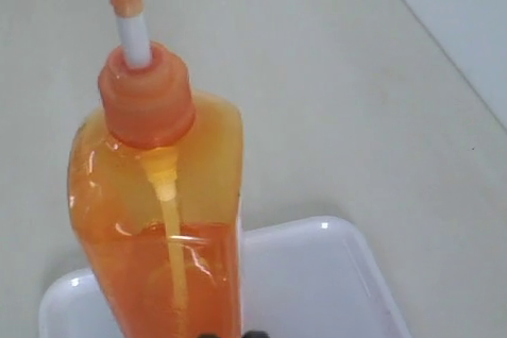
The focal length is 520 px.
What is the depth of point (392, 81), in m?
0.55
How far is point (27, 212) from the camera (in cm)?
46.2
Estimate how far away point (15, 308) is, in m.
0.41
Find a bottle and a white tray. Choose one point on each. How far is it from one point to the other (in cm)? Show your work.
Bottle: pixel (156, 166), depth: about 20.9 cm
White tray: pixel (315, 288), depth: about 41.5 cm
Gap in the image plane: about 11.9 cm
Depth gap = 41.5 - 20.9 = 20.6 cm
Distance = sqrt(gap in the image plane^2 + depth gap^2) = sqrt(11.9^2 + 20.6^2) = 23.8 cm
